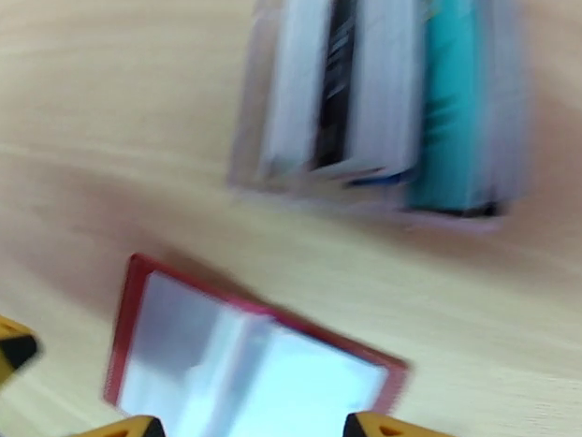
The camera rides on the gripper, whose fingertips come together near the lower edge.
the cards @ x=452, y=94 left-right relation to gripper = Right.
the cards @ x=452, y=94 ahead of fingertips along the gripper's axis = 53 millimetres.
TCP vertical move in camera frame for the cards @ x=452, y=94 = Up.
